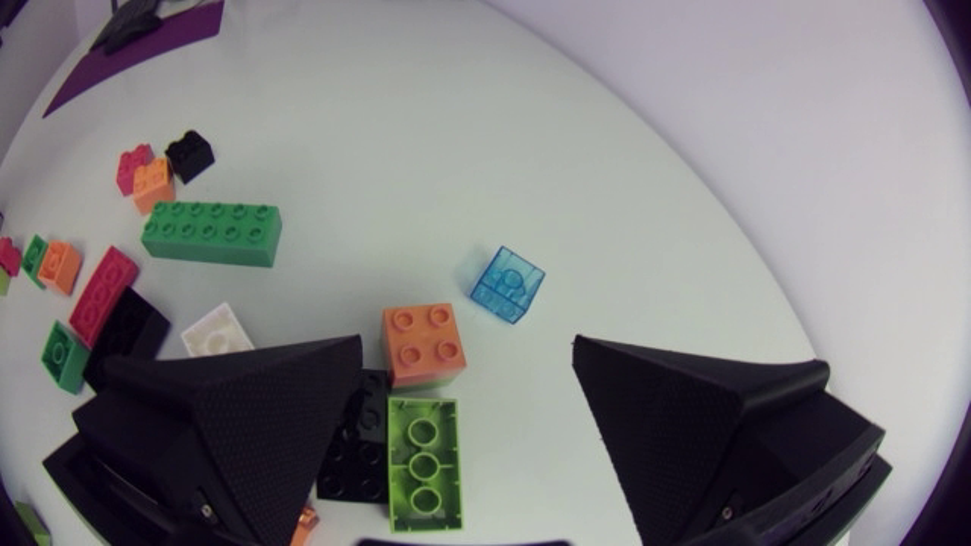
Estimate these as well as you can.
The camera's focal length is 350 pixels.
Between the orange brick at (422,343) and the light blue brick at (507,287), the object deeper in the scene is the light blue brick.
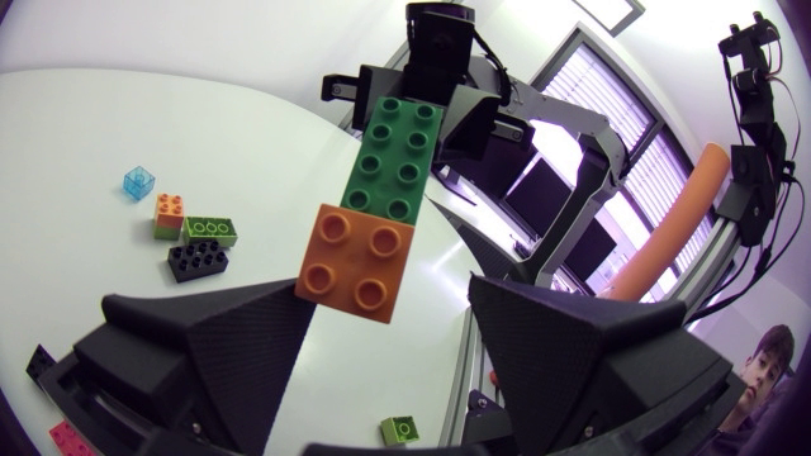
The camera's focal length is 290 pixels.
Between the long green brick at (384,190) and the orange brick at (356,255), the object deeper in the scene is the long green brick.
